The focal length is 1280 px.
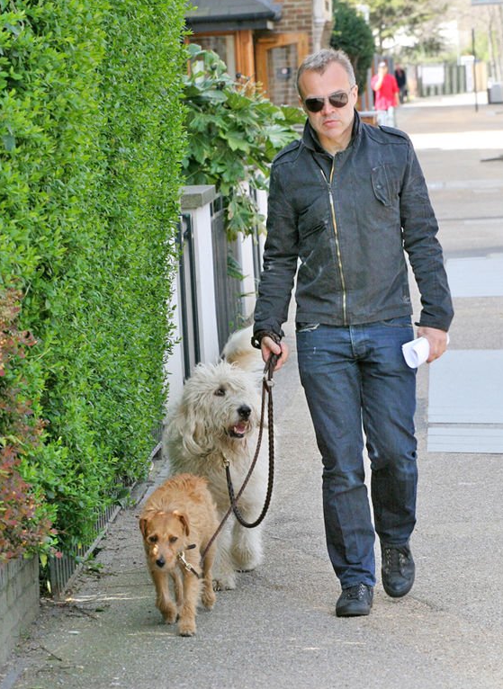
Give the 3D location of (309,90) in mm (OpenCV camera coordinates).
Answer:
(229, -1011, 5112)

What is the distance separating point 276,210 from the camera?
530 cm

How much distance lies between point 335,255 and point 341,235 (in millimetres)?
87

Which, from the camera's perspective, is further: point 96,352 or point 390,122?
point 390,122

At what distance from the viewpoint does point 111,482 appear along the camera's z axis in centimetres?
623

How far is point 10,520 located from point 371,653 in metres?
1.50

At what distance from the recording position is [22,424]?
448 cm

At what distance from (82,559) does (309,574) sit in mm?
1054

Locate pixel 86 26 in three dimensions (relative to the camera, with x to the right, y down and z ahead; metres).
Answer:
(-0.67, -1.29, 5.20)

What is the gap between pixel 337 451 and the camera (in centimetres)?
528

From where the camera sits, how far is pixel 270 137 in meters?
10.7

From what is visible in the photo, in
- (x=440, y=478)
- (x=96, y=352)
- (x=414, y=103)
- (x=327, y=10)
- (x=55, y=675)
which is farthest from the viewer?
(x=414, y=103)

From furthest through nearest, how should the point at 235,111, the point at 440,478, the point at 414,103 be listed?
1. the point at 414,103
2. the point at 235,111
3. the point at 440,478

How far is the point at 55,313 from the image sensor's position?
4.87 meters

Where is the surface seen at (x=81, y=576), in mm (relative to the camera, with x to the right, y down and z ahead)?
(-785, 1069, 5918)

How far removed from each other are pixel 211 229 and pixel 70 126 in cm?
533

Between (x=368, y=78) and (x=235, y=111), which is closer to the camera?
(x=235, y=111)

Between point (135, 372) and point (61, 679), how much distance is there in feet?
7.13

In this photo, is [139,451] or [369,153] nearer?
[369,153]

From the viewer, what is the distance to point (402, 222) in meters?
5.28

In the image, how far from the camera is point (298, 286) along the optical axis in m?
5.38

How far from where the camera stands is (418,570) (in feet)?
19.1

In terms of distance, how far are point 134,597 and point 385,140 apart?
2256 mm
